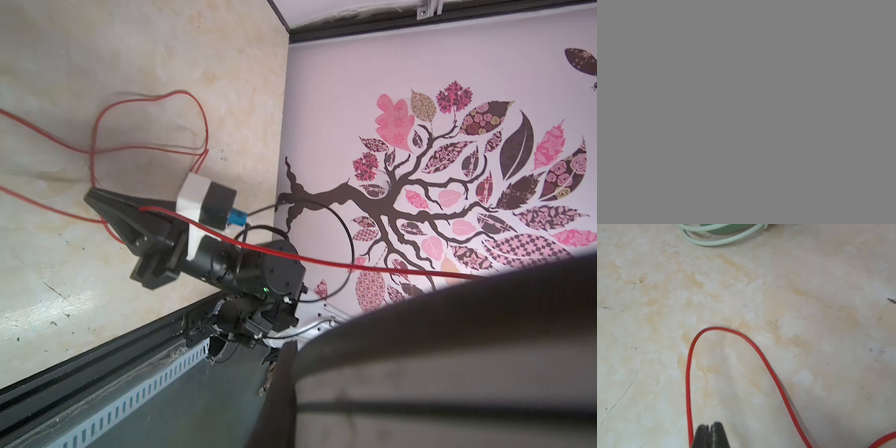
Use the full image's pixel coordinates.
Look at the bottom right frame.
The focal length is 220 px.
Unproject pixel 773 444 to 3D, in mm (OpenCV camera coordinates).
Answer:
(19, 77, 190)

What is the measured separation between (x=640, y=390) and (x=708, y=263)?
0.174 metres

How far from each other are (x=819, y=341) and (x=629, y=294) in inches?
9.45

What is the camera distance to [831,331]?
0.758 ft

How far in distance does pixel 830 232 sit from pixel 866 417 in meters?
0.210

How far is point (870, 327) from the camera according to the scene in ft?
0.758

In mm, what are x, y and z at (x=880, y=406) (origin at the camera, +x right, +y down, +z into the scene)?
(99, 49, 199)

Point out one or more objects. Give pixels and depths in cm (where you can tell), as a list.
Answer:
- thin orange-red cable (688,376)
- marbled beige tabletop (606,326): 25.7 cm

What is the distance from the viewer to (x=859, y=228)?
0.296 metres

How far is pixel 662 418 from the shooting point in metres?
0.202

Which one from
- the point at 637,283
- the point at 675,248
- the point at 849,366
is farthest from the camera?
the point at 675,248

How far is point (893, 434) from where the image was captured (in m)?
0.188

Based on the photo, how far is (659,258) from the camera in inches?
12.17

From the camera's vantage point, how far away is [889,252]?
0.896 feet

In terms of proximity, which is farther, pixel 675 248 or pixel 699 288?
pixel 675 248

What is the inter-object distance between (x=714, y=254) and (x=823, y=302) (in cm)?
15.5

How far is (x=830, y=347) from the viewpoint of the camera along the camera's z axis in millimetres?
224

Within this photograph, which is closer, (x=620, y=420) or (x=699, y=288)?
(x=620, y=420)
